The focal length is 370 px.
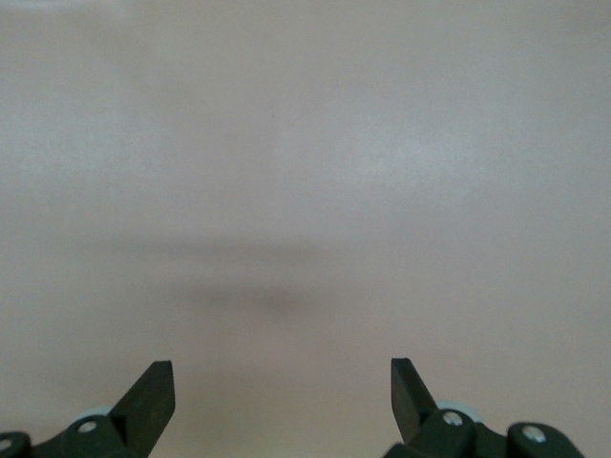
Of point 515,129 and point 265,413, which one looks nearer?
point 515,129

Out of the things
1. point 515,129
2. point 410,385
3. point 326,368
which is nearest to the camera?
point 410,385

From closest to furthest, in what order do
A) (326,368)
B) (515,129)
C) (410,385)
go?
(410,385), (515,129), (326,368)

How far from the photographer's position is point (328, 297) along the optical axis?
0.629 m

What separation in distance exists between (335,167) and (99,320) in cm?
50.6

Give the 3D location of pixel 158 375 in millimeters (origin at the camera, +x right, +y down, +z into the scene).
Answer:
(-57, 56, 141)

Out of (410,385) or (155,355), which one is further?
(155,355)

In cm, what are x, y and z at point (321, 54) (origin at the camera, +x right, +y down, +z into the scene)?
(2.1, -28.1, 58.8)

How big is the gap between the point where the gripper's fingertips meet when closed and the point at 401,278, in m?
0.480

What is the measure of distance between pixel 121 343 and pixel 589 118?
86.6cm

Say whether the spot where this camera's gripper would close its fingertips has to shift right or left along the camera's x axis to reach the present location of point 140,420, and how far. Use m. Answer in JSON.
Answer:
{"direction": "left", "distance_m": 0.044}

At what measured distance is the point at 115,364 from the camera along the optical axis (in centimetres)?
67.6

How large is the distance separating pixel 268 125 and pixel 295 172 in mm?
88

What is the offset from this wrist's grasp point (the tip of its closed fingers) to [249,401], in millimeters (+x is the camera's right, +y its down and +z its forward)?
(-93, 245, 492)

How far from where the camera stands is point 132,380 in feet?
2.210

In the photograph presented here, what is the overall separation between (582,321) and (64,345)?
2.973ft

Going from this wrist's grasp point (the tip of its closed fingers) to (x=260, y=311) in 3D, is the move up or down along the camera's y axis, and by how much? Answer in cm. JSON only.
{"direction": "down", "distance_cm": 8.1}

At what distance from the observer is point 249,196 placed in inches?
24.59

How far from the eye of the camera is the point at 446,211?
0.595 meters

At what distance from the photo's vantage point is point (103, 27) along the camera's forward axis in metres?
0.620

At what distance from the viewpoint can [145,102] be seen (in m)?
0.625

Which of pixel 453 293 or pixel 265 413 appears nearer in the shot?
pixel 453 293

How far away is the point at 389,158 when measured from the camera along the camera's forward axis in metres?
0.596

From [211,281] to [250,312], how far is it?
0.087 m

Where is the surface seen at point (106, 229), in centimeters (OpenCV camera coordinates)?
(-35.8, -0.2, 65.3)

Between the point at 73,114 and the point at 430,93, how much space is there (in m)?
0.607

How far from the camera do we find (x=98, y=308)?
0.667 m
